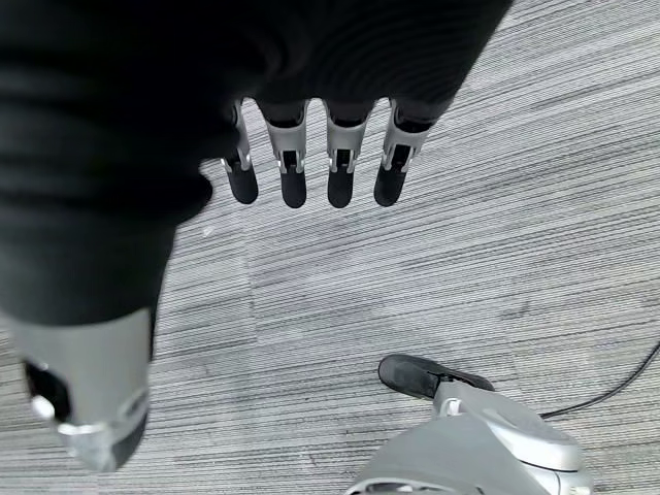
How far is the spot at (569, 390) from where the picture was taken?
49.6cm

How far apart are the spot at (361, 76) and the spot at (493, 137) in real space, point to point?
58.4cm

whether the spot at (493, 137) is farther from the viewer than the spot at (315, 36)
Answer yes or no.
yes

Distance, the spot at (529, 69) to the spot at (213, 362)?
78.3cm

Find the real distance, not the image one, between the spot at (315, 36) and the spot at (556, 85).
66.5cm

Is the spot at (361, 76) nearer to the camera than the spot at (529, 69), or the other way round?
the spot at (361, 76)

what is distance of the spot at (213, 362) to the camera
66.5cm

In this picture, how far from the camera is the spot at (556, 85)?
53.4cm

